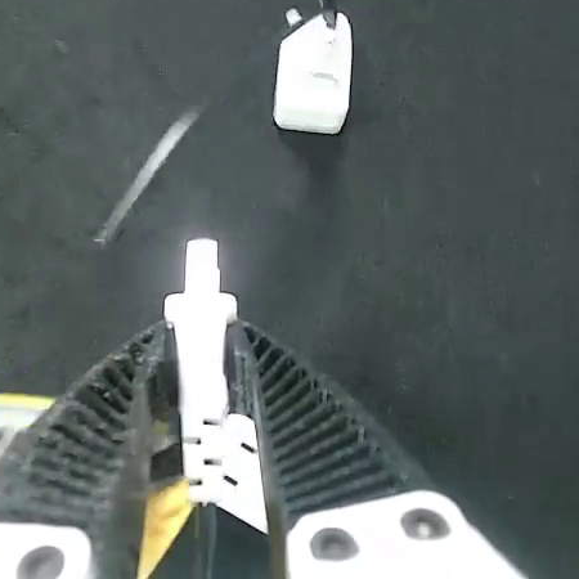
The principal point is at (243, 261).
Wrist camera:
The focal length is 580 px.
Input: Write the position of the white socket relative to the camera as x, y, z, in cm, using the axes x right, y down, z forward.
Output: (2.8, -7.1, 22.6)
